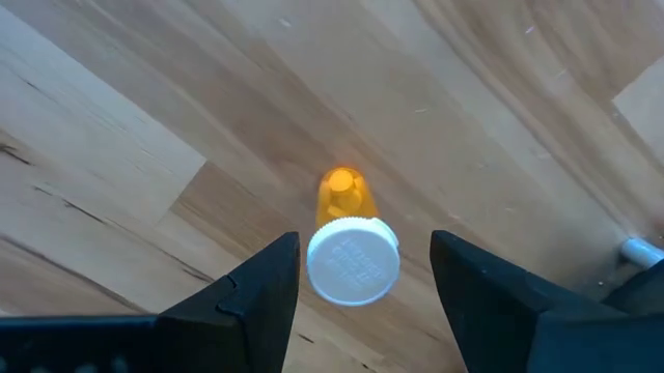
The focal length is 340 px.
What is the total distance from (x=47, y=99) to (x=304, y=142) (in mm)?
102

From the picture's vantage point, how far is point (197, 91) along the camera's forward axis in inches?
5.19

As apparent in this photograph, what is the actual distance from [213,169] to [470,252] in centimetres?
10.7

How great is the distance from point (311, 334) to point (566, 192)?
0.465ft

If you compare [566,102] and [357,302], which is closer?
[357,302]

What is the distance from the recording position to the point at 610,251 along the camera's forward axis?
162 millimetres

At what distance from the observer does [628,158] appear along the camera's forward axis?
5.74 inches

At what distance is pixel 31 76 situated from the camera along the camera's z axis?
12.8 cm

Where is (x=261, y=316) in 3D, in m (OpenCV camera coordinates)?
(-0.015, 0.026, 0.067)

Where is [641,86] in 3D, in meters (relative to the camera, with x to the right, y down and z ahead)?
(0.123, -0.041, 0.135)

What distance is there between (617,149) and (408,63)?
100 millimetres

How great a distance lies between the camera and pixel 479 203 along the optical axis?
152 mm

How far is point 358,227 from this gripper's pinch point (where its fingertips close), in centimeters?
2.4

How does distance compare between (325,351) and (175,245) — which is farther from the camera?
(325,351)

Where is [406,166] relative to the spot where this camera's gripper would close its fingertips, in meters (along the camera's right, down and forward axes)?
(0.019, -0.028, 0.036)

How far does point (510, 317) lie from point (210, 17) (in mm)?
133

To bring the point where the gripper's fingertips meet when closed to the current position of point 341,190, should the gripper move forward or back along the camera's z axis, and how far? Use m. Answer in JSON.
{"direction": "forward", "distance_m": 0.024}

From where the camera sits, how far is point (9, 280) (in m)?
0.16

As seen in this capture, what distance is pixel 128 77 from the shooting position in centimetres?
12.9

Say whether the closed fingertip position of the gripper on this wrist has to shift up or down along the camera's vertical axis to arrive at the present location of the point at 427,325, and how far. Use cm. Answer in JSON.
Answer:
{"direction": "down", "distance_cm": 5.4}

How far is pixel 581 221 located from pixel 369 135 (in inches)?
4.30

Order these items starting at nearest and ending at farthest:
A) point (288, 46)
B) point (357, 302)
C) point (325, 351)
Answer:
point (357, 302) < point (288, 46) < point (325, 351)

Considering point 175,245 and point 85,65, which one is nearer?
point 85,65

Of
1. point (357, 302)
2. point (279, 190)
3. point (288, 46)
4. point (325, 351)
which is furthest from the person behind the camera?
point (325, 351)

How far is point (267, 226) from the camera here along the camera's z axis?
6.03 inches

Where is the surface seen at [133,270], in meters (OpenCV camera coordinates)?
(-0.098, 0.040, 0.160)

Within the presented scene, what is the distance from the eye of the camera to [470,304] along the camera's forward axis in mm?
80
